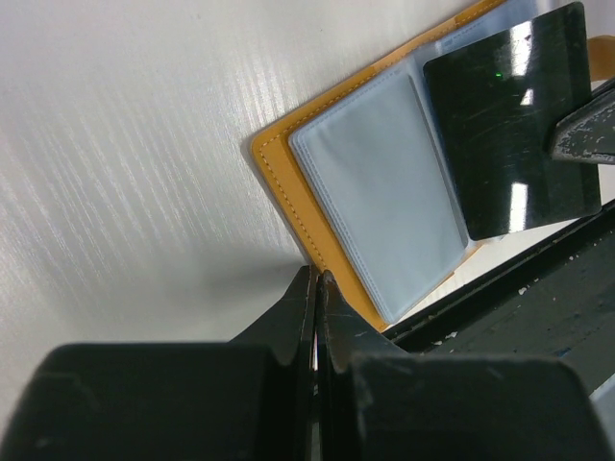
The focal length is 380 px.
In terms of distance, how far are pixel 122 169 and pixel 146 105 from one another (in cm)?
2.1

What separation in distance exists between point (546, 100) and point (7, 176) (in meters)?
0.179

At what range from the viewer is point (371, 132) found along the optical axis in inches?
5.60

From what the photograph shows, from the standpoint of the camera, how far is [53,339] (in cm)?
11.6

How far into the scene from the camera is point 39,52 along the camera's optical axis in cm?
10.1

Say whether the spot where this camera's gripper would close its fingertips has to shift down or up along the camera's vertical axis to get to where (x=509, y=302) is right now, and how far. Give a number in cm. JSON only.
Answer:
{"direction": "down", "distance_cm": 2.1}

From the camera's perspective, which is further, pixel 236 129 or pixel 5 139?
pixel 236 129

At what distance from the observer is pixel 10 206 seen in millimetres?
105

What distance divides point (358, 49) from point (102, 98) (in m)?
0.090

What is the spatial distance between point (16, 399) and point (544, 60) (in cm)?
21.0

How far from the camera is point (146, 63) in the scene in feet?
0.367

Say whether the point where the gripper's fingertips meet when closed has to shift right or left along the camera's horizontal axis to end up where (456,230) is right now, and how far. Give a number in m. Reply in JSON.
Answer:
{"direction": "right", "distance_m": 0.065}

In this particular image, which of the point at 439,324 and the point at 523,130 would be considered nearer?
the point at 523,130

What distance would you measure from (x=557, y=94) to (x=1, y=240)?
0.190 metres

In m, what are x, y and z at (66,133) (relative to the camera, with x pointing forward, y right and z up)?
(0.107, -0.071, 0.028)

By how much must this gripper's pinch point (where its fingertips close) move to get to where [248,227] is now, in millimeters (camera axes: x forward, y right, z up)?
(-13, -24, 21)

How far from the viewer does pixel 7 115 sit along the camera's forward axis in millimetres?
100

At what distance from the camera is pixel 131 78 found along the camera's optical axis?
11.1cm

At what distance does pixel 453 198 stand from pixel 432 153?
2.4cm

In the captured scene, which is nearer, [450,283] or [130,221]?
[130,221]

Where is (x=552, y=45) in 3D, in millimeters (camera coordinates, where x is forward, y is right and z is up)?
(131, 85, 66)

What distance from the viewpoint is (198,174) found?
12.5 centimetres

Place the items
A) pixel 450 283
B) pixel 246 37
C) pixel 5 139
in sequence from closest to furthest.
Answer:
pixel 5 139, pixel 246 37, pixel 450 283

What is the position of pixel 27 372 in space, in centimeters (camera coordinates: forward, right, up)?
(11.5, -8.8, -4.4)

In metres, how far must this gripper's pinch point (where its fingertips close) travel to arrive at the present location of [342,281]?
0.012

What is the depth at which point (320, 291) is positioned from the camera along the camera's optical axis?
117 mm

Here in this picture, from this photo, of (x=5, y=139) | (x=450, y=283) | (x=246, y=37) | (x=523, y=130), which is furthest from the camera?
(x=450, y=283)
